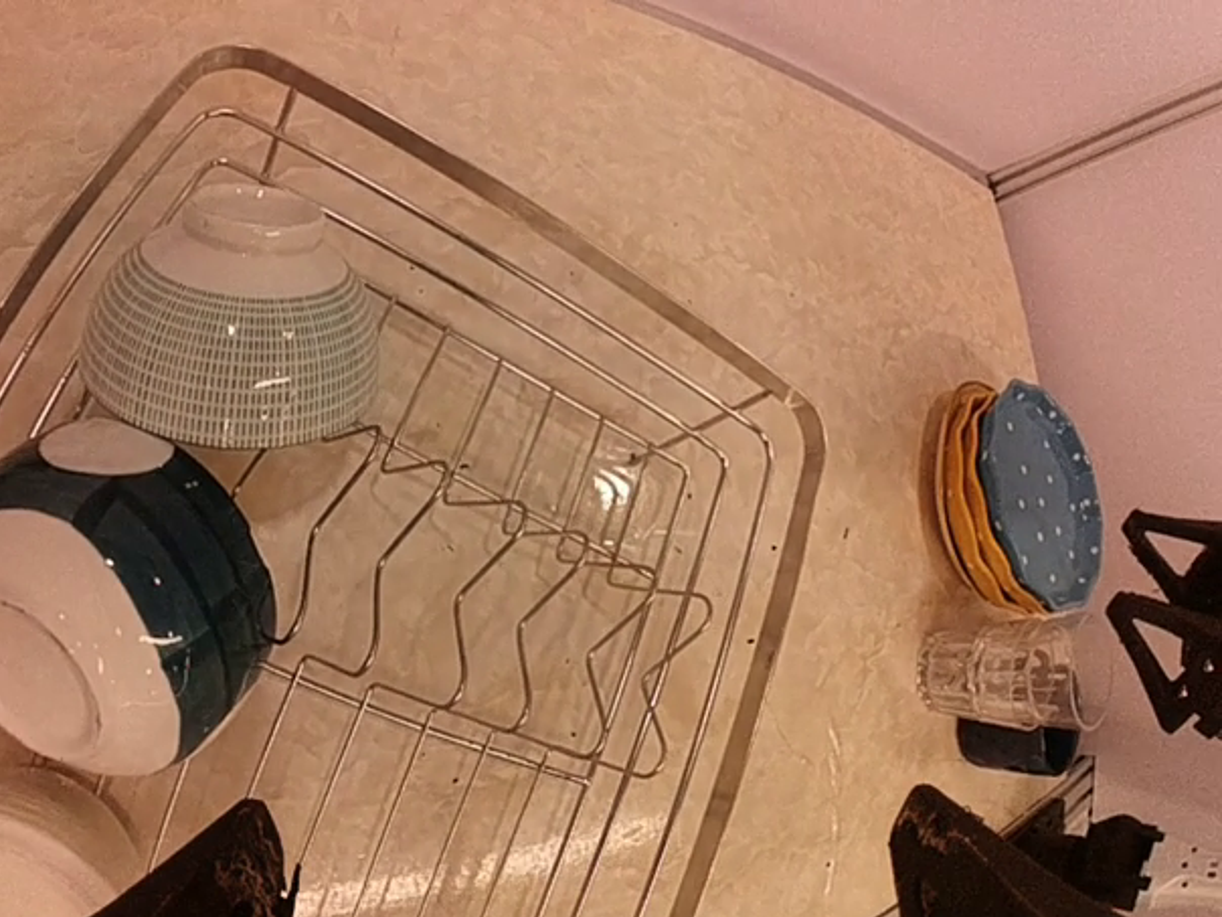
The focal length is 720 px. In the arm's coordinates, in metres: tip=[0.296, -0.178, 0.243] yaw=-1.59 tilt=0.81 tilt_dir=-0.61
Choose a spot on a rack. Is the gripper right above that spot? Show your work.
Rack: pixel (537, 571)
Where the gripper would land: (315, 694)
Offset right in the image ≈ 0.110 m
Offset up in the image ≈ 0.058 m
Image right, in the arm's axes = (cos(yaw), sin(yaw)) = (cos(-1.59), sin(-1.59)) = (-0.019, -1.000)
Image up, in the arm's axes = (-sin(yaw), cos(yaw)) = (1.000, -0.019)
Move = offset right · image right + offset up · image up = 0.110 · (-0.019, -1.000) + 0.058 · (1.000, -0.019) = (0.056, -0.111) m
Target = tip + move = (0.296, -0.178) + (0.056, -0.111) = (0.352, -0.289) m
Distance to move = √(0.056² + (-0.111)²) = 0.124 m
Lined up (within 0.02 m)? 0.124 ≥ 0.02, so no
